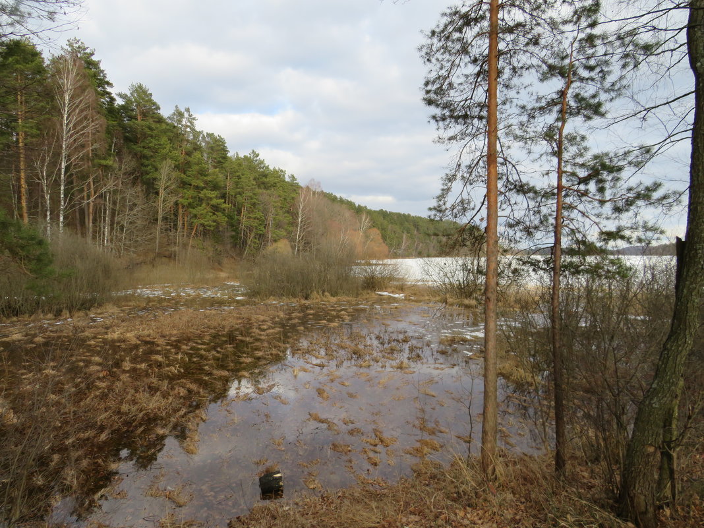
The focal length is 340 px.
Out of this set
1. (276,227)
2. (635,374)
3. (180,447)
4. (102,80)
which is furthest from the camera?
(276,227)

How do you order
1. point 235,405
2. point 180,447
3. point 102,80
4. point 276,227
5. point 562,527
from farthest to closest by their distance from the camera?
point 276,227 > point 102,80 > point 235,405 > point 180,447 > point 562,527

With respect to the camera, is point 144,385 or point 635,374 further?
point 144,385

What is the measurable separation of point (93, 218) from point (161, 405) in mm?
25431

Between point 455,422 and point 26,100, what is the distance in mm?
10778

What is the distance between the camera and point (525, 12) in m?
4.11

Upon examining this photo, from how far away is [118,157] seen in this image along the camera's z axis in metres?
26.1

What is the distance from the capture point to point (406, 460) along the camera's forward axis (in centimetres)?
461

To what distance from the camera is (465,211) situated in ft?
15.5

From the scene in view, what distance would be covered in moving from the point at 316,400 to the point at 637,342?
505 centimetres

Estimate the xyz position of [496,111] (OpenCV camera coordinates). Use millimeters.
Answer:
(1781, -1891, 4246)

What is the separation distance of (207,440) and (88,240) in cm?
1598

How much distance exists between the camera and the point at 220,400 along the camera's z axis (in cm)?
620

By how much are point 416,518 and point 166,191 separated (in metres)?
29.0

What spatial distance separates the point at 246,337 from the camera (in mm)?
10383

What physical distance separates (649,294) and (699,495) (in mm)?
4018

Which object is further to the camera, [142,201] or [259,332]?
[142,201]

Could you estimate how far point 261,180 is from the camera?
38344 millimetres

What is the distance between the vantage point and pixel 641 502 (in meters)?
2.81

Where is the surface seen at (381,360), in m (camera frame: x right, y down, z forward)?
(0.76, 2.44, 8.66)

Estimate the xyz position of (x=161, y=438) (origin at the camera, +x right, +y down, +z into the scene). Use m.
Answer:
(-2.70, 2.47, 4.88)

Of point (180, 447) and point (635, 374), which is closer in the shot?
point (635, 374)

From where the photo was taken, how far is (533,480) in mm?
3887
